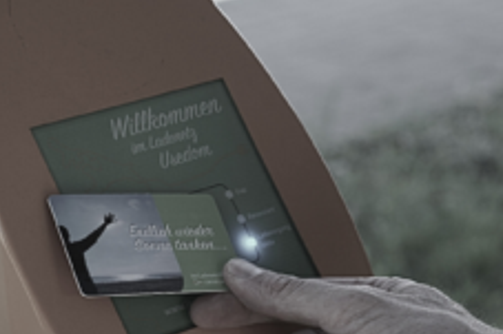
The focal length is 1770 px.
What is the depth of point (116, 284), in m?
0.784
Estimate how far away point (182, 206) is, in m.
0.823
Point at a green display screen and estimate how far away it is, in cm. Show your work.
Pixel: (178, 167)
Edge pixels: (89, 113), (313, 275)
Size in the image = √((313 − 89)² + (275 − 113)²) = 276 px
Real size ≈ 13.0 cm
Depth = focal length × real size ÷ size in the image = 1770 × 13.0 ÷ 276 = 83.4 cm
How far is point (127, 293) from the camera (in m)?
0.785
